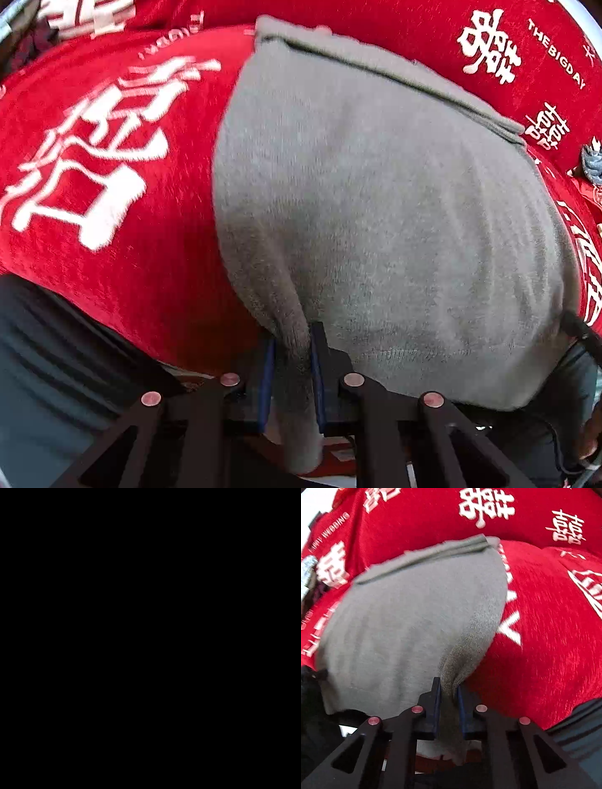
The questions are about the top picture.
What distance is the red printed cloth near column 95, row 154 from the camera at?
0.110 m
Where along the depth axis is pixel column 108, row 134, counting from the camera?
0.118 m
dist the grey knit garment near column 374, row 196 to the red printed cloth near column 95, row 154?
0.167 m
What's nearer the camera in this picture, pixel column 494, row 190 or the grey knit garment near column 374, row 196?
the grey knit garment near column 374, row 196
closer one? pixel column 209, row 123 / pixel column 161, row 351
pixel column 161, row 351
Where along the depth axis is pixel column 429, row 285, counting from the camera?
0.129 m
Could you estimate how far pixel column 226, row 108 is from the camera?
0.141 m
